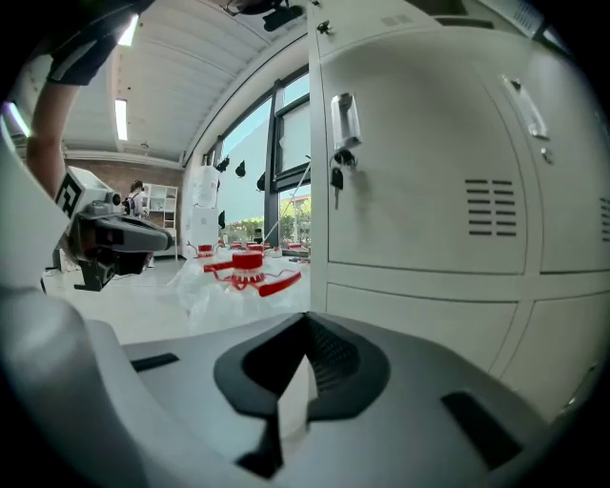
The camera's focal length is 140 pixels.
ok so the spot at pixel (220,184) and the spot at pixel (213,178), which one is further away from the camera in this shot
The spot at pixel (220,184) is farther.
What is the distance between the camera and the spot at pixel (223,221)? Roughly is fine.
Around 7 ft.
Estimate the real-world distance between the spot at pixel (343,186) and the spot at pixel (205,180). Roughly is fine.
Just about 5 ft.
Which is nearer to the camera, would you say: the spot at pixel (426,211) or the spot at pixel (343,186)?
The nearer one is the spot at pixel (426,211).
Tell me the distance from the camera to the spot at pixel (205,180). Roughly is fine.
About 4 ft from the camera.
